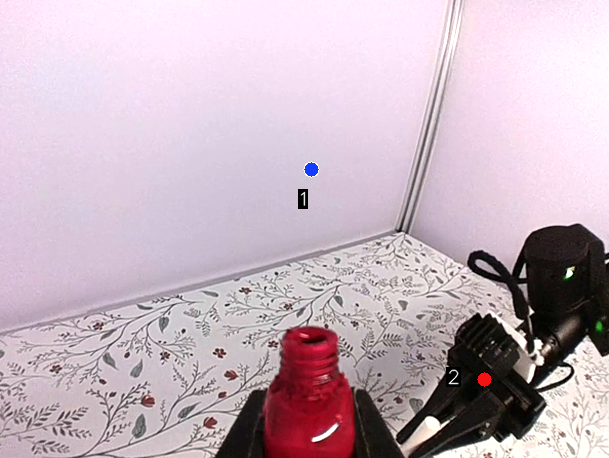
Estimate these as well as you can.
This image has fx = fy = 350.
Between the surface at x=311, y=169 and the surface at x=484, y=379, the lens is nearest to the surface at x=484, y=379.
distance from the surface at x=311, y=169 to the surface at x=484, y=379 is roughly 49 cm
